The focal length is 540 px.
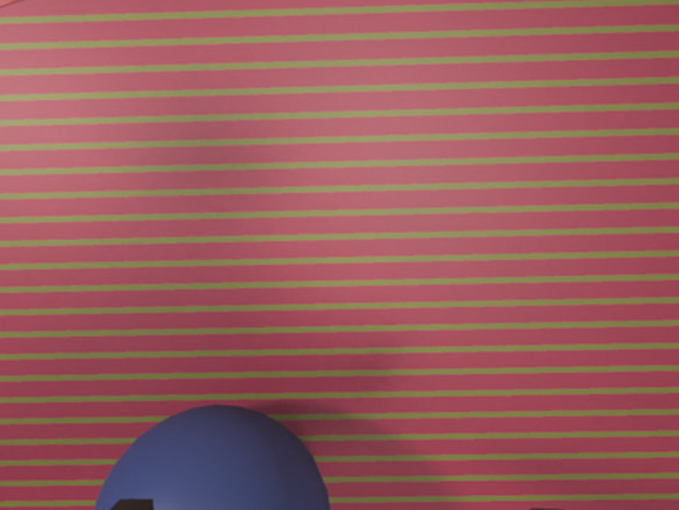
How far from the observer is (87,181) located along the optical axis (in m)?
0.19

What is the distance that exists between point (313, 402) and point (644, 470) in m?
0.13

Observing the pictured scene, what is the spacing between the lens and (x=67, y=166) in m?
0.19

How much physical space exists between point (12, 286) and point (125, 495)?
98 mm

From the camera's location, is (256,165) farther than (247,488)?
Yes

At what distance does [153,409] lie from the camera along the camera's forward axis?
204 mm

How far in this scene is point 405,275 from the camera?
197mm

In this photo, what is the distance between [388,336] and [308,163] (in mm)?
70

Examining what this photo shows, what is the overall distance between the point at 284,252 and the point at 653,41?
0.15 meters

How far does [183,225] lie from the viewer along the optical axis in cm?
19.4

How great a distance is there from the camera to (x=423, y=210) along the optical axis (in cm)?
19.4

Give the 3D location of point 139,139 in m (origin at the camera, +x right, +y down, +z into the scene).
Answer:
(-0.071, -0.041, 0.190)

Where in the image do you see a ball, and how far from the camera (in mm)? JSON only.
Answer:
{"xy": [222, 478], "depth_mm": 145}

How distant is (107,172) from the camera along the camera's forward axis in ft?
0.63

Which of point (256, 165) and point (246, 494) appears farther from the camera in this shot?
point (256, 165)

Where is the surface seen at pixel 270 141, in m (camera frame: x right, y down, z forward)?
(-0.024, -0.040, 0.190)

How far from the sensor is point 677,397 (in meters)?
0.20

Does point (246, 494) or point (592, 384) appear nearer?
point (246, 494)
